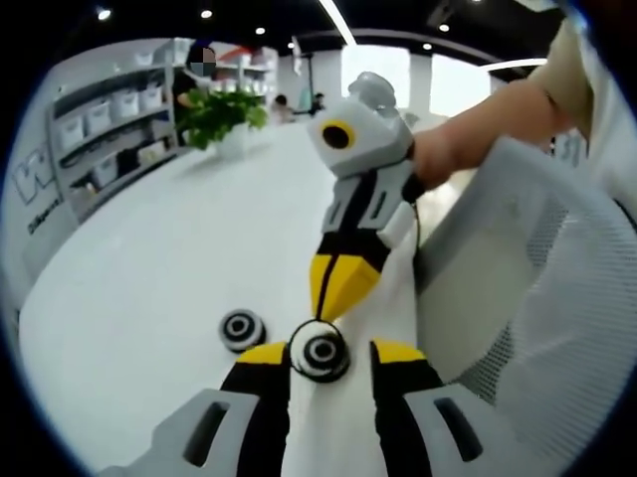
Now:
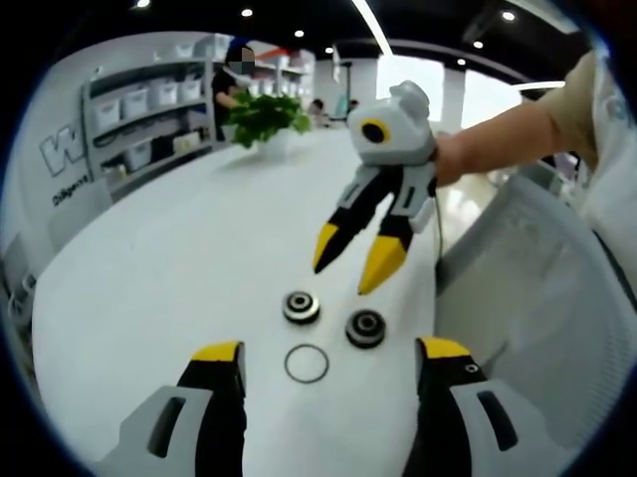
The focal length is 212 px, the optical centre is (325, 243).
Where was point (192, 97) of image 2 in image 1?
[154, 106]
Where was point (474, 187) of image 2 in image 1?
hidden
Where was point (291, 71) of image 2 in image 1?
[253, 69]
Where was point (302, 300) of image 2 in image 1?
[242, 324]
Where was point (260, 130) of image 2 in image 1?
[214, 129]
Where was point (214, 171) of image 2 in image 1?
[171, 179]
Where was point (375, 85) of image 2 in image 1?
[340, 77]
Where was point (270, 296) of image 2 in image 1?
[212, 319]
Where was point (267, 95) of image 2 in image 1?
[219, 93]
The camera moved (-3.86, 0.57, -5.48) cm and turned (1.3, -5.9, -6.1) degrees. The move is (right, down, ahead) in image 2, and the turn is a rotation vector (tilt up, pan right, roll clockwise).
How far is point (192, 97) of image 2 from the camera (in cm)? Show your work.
Same point in image 1: (154, 106)
Lens distortion: too large to triangulate
Depth by eye ~ 150.7 cm
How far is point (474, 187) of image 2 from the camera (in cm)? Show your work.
Same point in image 1: hidden, so can't triangulate
Depth by eye ~ 281.7 cm
